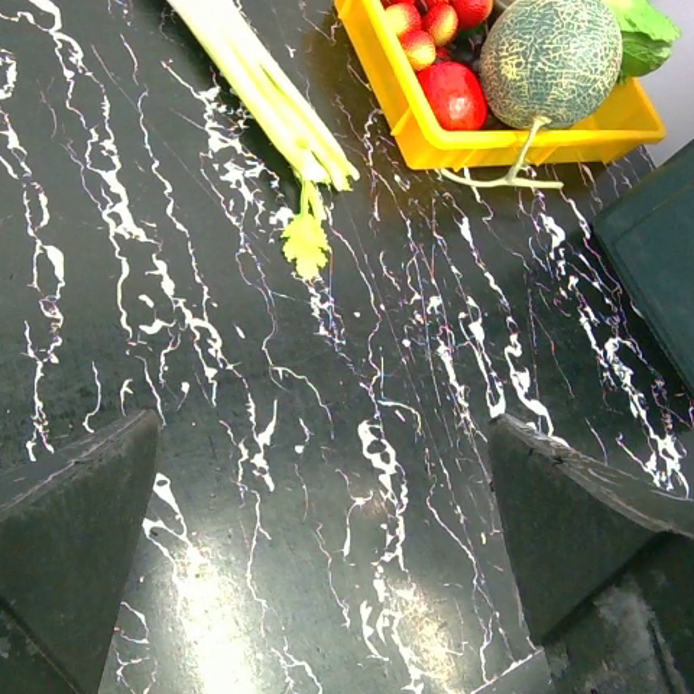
Q: Find the left/right offset of the melon at column 551, row 54 relative to the tips of the gripper. Use a full sentence.
A: The left/right displacement of the melon at column 551, row 54 relative to the tool tip is 7.2 inches right.
Q: From where this photo was taken, how far away is the melon at column 551, row 54? Use a full sentence.
A: In camera coordinates, the melon at column 551, row 54 has a depth of 18.1 inches.
